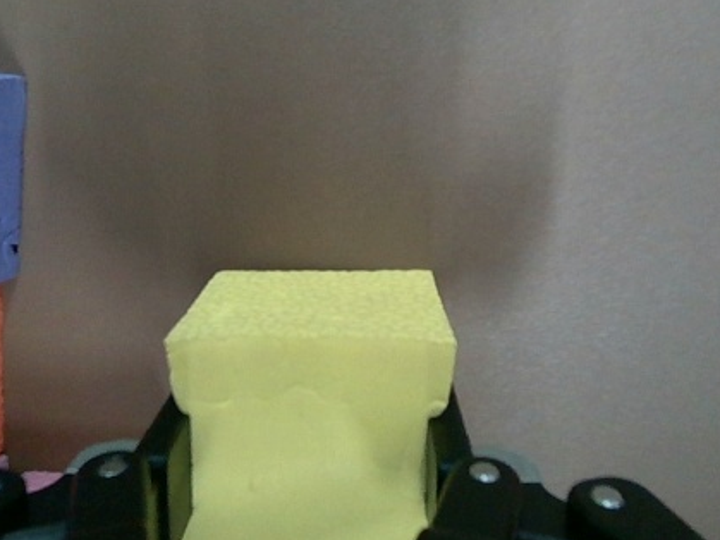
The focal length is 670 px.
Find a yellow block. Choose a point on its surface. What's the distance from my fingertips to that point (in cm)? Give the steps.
Where the fingertips would meet: at (315, 434), depth ≈ 16.4 cm
Yellow block: at (311, 377), depth ≈ 13.3 cm
Forward = object depth − fingertip depth = 13.3 − 16.4 = -3.1 cm
Right of the fingertips ≈ 0.1 cm
Down from the fingertips ≈ -2.3 cm
Total distance = √(forward² + right² + down²) = √((-3.1)² + 0.1² + (-2.3)²) = 3.9 cm
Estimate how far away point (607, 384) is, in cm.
18.5
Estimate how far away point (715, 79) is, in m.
0.170
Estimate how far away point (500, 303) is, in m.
0.186
